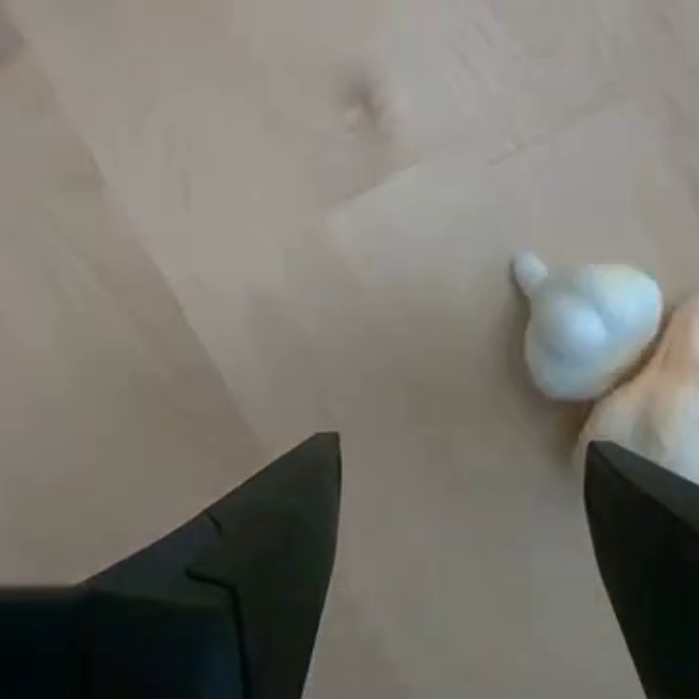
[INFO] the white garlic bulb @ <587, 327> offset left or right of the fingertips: right by 30 millimeters
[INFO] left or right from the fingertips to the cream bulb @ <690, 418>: right
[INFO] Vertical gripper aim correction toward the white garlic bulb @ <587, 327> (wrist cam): up
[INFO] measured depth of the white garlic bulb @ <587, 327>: 145 millimeters
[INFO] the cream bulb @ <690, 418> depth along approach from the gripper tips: 30 millimeters
